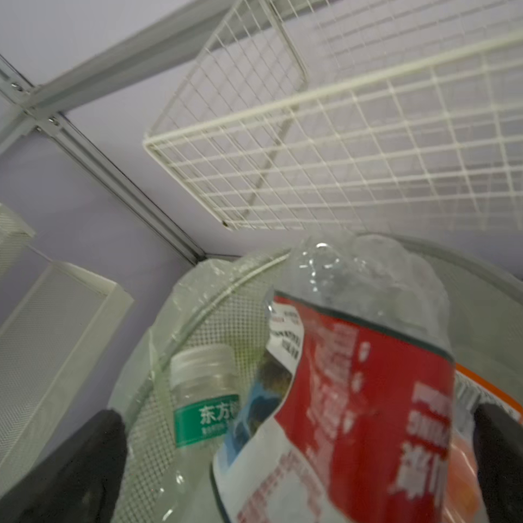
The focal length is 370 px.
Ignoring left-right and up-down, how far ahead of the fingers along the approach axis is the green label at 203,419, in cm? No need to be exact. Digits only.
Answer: 8
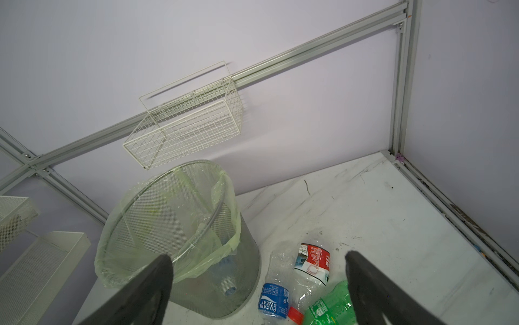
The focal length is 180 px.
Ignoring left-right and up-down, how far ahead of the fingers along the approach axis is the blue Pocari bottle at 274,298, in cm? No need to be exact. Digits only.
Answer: 16
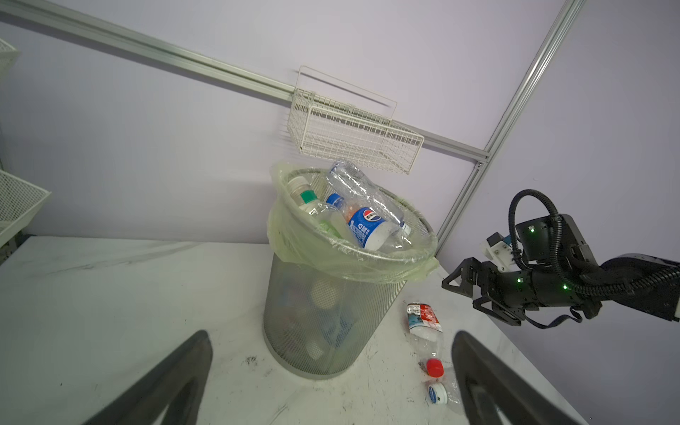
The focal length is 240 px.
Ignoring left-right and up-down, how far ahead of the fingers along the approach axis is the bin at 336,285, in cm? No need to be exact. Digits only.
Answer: 18
